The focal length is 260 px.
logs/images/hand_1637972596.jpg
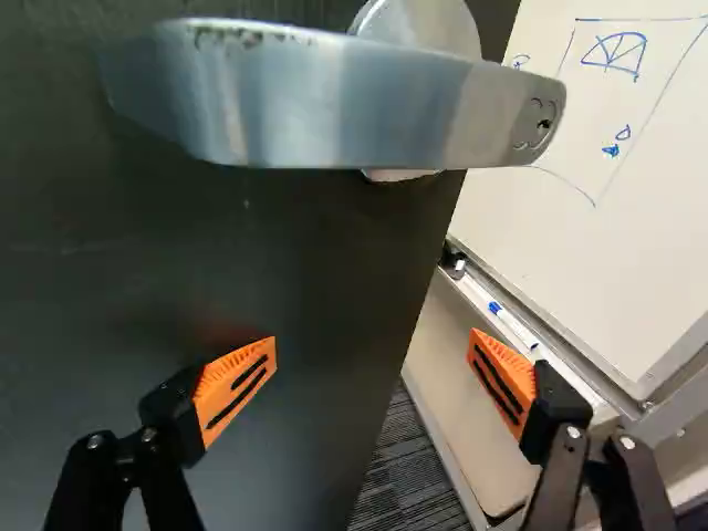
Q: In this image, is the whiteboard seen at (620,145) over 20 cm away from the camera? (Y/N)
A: Y
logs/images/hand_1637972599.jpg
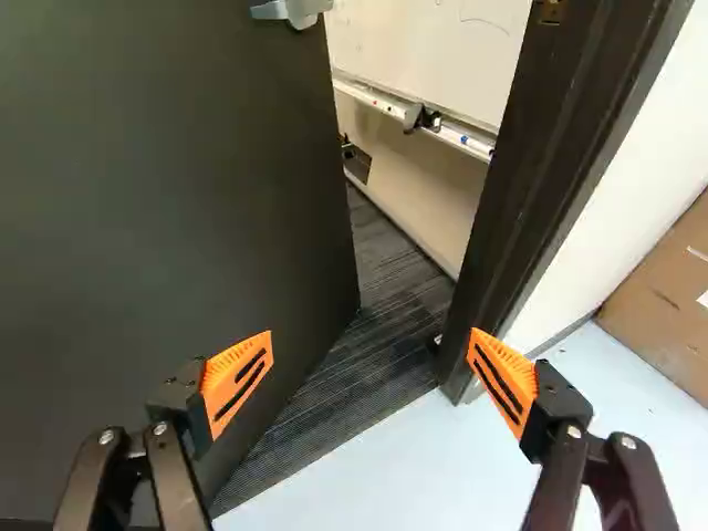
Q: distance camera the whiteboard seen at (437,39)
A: Approximately 75.2 cm
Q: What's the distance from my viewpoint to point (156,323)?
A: Approximately 44.3 cm
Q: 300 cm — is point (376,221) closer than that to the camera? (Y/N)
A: Y
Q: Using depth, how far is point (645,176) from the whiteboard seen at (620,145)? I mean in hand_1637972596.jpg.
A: Approximately 5.9 cm
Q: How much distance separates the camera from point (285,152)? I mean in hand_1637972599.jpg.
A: Approximately 54.8 cm
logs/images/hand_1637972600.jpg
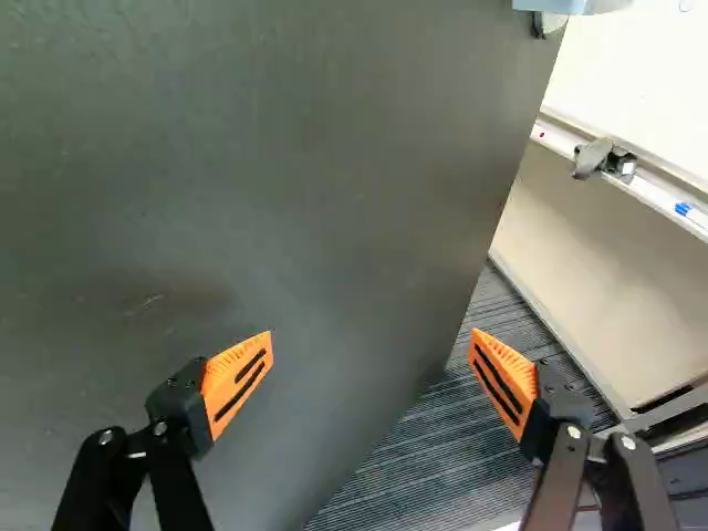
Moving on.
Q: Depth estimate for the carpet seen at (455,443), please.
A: Approximately 81.8 cm
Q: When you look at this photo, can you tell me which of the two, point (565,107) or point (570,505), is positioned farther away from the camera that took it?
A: Point (565,107)
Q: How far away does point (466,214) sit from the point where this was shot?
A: Approximately 38.8 cm
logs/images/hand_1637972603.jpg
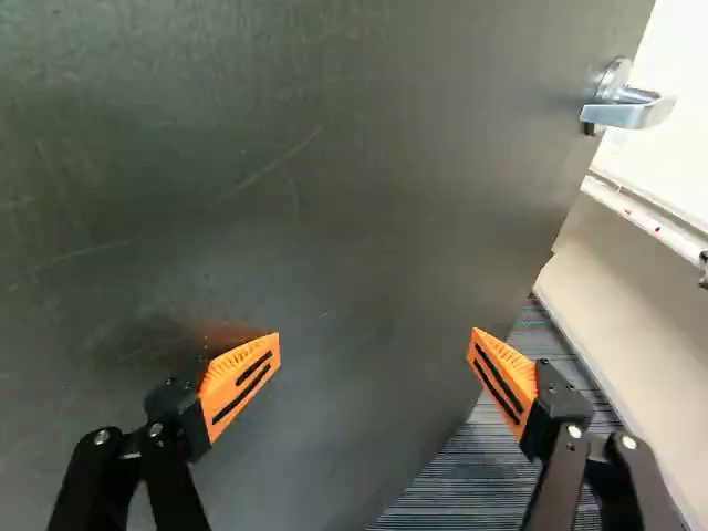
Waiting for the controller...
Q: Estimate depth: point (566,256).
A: Approximately 128.4 cm
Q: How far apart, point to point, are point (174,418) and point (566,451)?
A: Approximately 15.0 cm
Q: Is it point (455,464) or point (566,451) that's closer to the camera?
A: Point (566,451)
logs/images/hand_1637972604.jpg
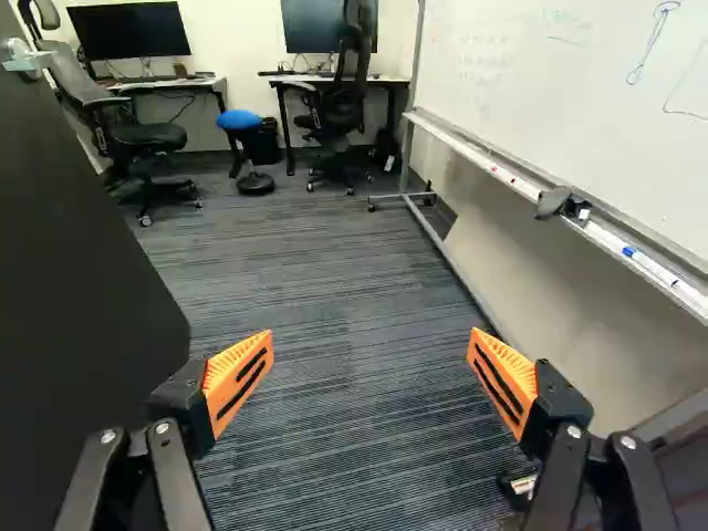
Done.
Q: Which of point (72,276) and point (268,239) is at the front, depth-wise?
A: Point (72,276)
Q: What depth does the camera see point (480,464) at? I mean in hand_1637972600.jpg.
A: Approximately 77.6 cm
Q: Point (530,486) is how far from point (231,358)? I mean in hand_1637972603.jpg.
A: Approximately 106.1 cm
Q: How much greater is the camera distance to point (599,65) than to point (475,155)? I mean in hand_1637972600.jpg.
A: Approximately 29.6 cm
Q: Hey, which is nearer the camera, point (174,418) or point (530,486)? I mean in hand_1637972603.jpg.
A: Point (174,418)
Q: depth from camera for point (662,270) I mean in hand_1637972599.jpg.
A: Approximately 74.3 cm
